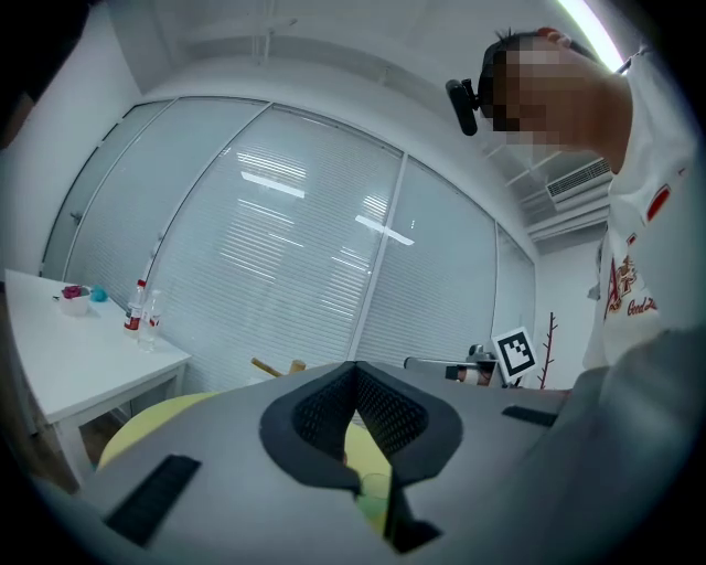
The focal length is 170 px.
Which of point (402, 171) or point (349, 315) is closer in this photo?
point (349, 315)

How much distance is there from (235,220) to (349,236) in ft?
1.867

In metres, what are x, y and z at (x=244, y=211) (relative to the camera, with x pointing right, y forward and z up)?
(-0.530, 0.693, 0.341)

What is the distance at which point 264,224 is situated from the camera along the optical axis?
0.715 metres

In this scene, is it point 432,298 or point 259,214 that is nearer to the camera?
point 259,214

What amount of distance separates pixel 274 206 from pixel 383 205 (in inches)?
23.64

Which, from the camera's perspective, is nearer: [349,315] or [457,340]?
[349,315]

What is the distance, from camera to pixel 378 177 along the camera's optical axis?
0.945m

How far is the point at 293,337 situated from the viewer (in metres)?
0.696

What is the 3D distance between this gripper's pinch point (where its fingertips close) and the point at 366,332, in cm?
71.0

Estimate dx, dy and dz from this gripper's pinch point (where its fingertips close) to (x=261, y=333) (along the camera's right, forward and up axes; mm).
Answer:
(-406, 547, -177)

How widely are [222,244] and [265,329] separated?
1.450 feet

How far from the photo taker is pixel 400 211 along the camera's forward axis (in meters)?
0.944

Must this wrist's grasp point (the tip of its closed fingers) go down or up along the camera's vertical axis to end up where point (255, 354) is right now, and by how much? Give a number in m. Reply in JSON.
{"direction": "down", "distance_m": 0.270}

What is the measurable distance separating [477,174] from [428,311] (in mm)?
1593

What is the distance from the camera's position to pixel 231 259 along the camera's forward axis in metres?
0.653

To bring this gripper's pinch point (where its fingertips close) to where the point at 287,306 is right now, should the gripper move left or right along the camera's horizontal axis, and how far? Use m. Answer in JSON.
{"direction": "left", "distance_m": 0.300}

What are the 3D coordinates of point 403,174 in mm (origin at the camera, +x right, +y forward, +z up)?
(339, 992, 722)

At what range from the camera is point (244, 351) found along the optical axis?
622 mm

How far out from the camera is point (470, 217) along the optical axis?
1146mm

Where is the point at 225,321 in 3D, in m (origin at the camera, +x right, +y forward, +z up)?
(-0.559, 0.615, -0.178)

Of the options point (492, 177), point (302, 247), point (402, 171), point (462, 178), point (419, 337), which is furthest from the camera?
point (492, 177)

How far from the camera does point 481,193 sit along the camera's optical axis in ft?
4.190

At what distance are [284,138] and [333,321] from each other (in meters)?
1.127

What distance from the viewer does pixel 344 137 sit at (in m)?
0.926

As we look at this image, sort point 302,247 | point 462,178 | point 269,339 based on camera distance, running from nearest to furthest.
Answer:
point 269,339 < point 302,247 < point 462,178

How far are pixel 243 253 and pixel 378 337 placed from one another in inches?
29.92
